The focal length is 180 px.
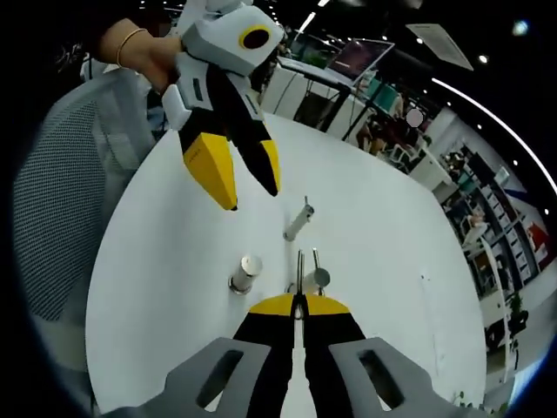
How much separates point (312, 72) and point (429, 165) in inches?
129.11

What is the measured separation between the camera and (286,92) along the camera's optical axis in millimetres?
1640

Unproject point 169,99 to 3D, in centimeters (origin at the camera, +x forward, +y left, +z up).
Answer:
(7.7, 7.3, 6.8)

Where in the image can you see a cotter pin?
(298,266)

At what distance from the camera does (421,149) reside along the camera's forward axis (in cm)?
276.6

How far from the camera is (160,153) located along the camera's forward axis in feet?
0.806

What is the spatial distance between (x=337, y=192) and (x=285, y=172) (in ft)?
0.382

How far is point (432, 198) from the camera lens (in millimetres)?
755

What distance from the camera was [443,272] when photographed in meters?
0.393

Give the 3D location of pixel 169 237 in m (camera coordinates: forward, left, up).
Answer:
(0.182, 0.142, -0.028)

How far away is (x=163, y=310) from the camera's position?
13.3 cm

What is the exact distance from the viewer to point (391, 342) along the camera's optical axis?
204 millimetres

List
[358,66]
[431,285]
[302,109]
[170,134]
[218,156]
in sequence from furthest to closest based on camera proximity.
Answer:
[302,109], [358,66], [431,285], [170,134], [218,156]

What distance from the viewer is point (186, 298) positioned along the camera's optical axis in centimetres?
15.4

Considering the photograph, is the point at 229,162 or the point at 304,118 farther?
the point at 304,118

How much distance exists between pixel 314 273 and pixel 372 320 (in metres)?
0.155

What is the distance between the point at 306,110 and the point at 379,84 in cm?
91.8

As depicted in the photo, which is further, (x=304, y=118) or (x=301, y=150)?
(x=304, y=118)
